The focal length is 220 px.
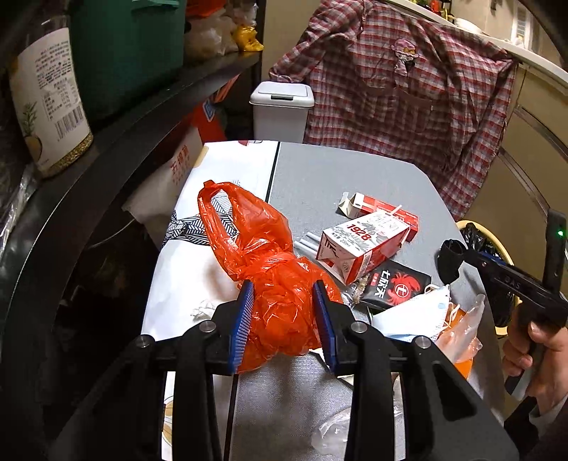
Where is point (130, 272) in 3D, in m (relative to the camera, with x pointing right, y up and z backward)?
(-0.262, -0.071, -0.302)

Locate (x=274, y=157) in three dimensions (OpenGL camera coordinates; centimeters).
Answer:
(-1.8, 13.3, -38.2)

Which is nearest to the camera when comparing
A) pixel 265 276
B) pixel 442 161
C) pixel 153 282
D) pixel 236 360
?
pixel 236 360

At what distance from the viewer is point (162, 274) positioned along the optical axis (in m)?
0.223

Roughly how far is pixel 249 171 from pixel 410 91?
70.4 cm

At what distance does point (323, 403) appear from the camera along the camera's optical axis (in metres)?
0.155

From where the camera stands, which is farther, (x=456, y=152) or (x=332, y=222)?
(x=456, y=152)

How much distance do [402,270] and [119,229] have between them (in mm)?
370

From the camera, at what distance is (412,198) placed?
0.355m

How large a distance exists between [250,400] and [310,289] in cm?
13.2

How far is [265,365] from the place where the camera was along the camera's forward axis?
17.6 centimetres

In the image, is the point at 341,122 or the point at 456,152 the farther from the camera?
the point at 341,122

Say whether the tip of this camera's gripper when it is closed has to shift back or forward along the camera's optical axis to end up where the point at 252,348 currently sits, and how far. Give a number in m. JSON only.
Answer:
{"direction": "back", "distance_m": 0.020}

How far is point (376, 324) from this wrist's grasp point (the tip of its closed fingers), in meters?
0.107

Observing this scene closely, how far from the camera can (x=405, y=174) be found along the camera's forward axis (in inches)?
15.96

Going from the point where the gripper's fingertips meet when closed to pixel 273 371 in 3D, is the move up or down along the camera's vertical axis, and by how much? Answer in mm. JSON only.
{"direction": "down", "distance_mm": 96}

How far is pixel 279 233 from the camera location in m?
0.153

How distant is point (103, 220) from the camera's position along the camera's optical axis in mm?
223

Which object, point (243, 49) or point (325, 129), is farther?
point (325, 129)

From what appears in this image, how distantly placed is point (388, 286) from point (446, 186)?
2.303 feet

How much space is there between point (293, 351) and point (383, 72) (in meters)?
0.907

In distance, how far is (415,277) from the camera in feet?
0.724

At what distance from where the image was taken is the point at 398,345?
2.60 inches

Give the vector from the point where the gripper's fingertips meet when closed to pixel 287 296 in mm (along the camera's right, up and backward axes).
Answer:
(2, -1, 15)

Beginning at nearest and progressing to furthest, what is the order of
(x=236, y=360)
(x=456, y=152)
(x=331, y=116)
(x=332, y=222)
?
(x=236, y=360), (x=332, y=222), (x=456, y=152), (x=331, y=116)

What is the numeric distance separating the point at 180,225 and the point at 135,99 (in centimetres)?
17.3

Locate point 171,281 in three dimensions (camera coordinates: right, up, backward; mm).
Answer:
(-126, -57, -218)
